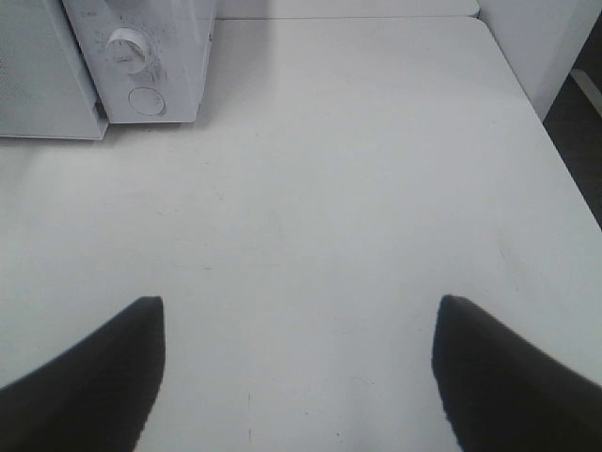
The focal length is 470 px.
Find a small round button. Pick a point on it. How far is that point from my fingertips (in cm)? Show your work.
Where the fingertips would meet: pixel (301, 330), depth ~ 12.0 cm
Small round button: pixel (147, 101), depth ~ 48.8 cm
Forward = object depth - fingertip depth = 48.8 - 12.0 = 36.8 cm
Right of the fingertips ~ -15.9 cm
Down from the fingertips ~ -14.2 cm
Straight-line distance = sqrt(forward**2 + right**2 + down**2) = sqrt(36.8**2 + (-15.9)**2 + (-14.2)**2) = 42.5 cm
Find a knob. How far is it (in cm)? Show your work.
Pixel: (128, 49)
Edge pixels: (113, 65), (144, 35)
Apparent size = sqrt((144 - 113)**2 + (65 - 35)**2) = 43 px
Actual size ~ 4.0 cm
Depth = focal length * actual size / apparent size = 470 * 4.0 / 43 = 43.7 cm
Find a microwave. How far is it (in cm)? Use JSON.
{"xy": [88, 65], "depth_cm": 45.4}
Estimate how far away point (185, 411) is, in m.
0.338
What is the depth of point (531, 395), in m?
0.078
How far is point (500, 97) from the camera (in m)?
0.572
